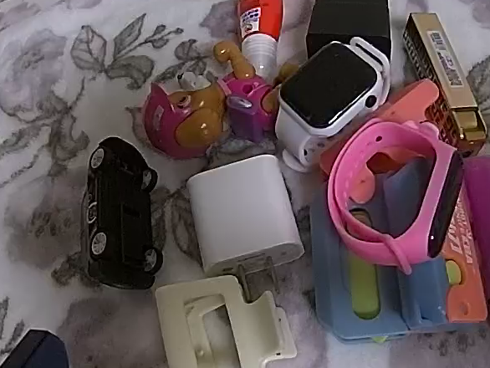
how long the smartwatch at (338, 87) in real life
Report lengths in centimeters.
5.8
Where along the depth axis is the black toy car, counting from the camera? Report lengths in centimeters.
21.5
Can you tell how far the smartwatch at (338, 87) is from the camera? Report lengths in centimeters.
20.9
